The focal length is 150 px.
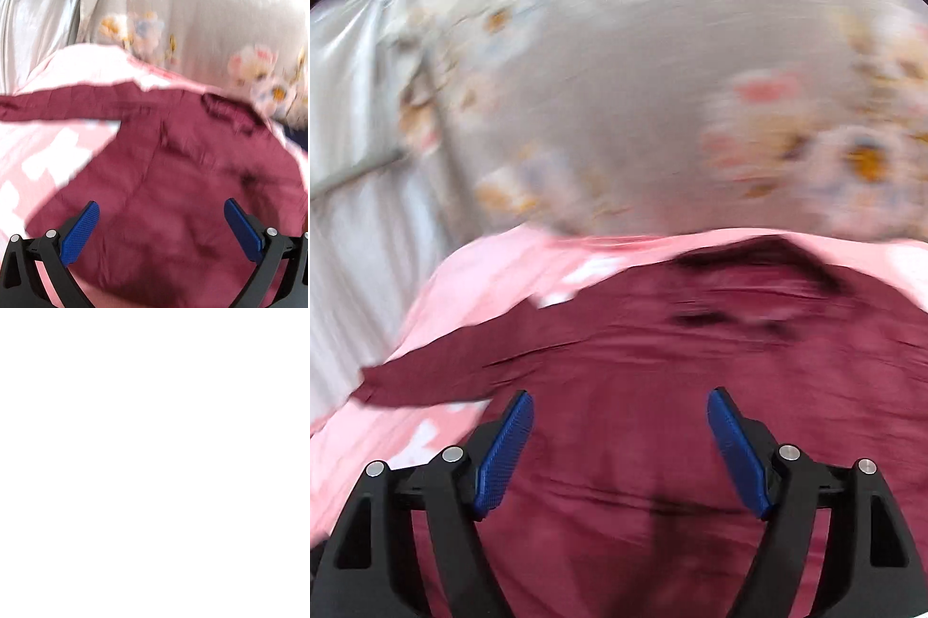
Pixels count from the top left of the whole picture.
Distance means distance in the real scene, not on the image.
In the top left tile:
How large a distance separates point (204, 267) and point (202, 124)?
0.314 meters

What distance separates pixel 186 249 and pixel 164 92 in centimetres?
40.9

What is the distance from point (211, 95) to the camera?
42.5 centimetres

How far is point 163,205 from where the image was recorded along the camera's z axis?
18.1 cm

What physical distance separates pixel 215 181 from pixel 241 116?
321 mm

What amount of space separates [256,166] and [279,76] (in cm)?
41.2

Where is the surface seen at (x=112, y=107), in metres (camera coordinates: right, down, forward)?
(-0.096, -0.107, 0.332)

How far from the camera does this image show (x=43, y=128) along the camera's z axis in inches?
10.09

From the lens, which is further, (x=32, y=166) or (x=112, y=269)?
(x=32, y=166)

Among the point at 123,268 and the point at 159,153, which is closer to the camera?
the point at 123,268

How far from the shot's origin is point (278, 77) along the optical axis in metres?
0.374

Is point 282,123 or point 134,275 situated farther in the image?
point 282,123

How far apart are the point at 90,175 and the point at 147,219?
97 mm

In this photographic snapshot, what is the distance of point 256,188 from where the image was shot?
0.233 metres

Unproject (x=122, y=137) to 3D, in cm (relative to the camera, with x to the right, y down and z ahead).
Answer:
(-5.9, -2.9, 27.5)

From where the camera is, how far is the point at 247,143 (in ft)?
1.127

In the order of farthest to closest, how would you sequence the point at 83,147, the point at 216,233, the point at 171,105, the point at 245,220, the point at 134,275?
the point at 171,105 > the point at 83,147 > the point at 216,233 > the point at 134,275 > the point at 245,220

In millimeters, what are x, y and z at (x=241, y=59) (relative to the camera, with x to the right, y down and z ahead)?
(302, -334, 394)

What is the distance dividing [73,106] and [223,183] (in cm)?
35.6

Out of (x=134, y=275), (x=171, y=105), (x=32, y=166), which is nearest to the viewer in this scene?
(x=134, y=275)

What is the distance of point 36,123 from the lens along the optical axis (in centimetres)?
26.4

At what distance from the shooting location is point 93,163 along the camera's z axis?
21.3 centimetres

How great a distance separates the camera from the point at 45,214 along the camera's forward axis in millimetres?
133
